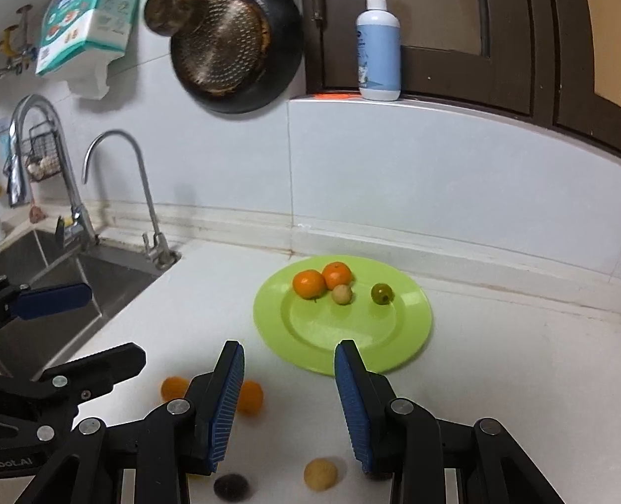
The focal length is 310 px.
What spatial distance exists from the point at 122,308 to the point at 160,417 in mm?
407

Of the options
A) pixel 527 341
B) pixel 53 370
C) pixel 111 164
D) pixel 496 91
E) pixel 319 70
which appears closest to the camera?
pixel 53 370

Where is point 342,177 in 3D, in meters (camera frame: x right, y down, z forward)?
(0.047, -0.109, 0.438)

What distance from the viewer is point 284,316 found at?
367 mm

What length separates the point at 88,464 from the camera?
1.65 inches

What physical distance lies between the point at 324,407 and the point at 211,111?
45.1cm

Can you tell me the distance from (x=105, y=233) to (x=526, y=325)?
2.797ft

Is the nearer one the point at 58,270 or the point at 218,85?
the point at 218,85

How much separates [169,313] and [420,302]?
13.09 inches

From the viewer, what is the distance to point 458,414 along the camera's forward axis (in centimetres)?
24.6

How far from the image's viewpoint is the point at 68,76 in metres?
0.386

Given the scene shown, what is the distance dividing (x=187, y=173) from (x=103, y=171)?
0.278 m

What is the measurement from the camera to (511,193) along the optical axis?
1.184 ft

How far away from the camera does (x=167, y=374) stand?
0.290 meters

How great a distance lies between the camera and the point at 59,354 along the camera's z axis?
0.306m

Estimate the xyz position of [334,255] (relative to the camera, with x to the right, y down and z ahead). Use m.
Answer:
(0.037, 0.006, 0.464)

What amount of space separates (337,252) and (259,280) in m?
0.130

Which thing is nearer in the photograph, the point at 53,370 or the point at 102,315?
the point at 53,370

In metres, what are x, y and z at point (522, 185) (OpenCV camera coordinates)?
(0.300, -0.096, 0.349)

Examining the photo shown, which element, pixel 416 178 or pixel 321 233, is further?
pixel 321 233

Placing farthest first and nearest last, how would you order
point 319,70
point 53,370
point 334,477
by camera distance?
point 319,70
point 334,477
point 53,370

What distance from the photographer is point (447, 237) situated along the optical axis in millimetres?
427

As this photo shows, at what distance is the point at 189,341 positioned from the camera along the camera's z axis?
0.336m
